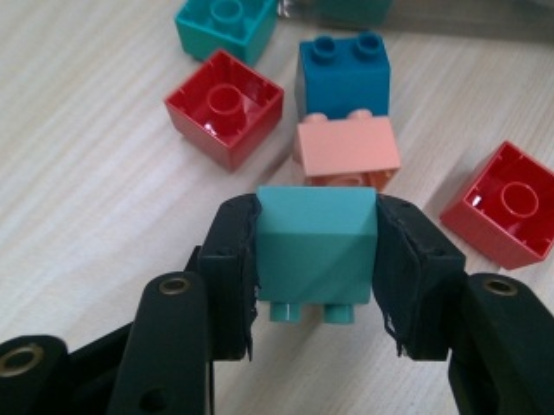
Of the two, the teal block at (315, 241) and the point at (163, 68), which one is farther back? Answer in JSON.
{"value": "point at (163, 68)"}

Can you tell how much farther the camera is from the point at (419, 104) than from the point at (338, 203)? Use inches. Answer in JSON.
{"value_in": 3.0}

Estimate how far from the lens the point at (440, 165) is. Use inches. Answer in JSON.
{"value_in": 6.1}

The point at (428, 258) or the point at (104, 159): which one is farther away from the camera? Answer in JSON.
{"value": "point at (104, 159)"}

